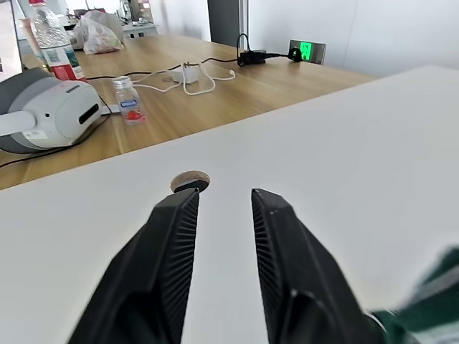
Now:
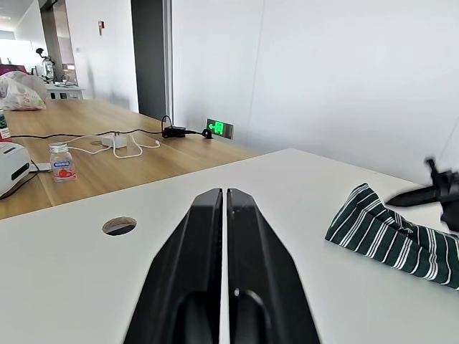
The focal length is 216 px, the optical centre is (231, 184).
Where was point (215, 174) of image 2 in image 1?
[308, 109]
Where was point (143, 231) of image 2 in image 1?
[217, 192]
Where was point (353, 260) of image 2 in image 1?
out of view
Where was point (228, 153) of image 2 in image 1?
[325, 79]
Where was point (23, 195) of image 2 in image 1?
[95, 141]
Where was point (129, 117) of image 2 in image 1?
[201, 48]
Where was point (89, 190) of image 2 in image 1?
[158, 135]
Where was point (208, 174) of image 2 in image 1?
[299, 110]
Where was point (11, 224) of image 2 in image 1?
[79, 175]
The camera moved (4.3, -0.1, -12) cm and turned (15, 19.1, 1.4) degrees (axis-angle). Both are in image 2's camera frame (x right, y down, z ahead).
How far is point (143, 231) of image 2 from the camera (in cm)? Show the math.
Match in image 1: (217, 192)
Lens distortion: small
Corrected for the turn = (217, 192) rotated by (-15, -19.1, -1.4) degrees = (138, 256)
Shift in y = 256 - 231 = 25 px
Pixels from centre = 256 - 184 = 72 px
Depth = (focal length · move down - pixels from centre · move ahead) / shift = (216 · (-0.1) - 72 · (-12)) / 25 = (-21.6 - (-864)) / 25 = 842.4 / 25 = 33.7 cm
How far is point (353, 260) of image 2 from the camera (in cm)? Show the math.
Match in image 1: out of view, so can't triangulate
Estimated depth ≈ 32.3 cm
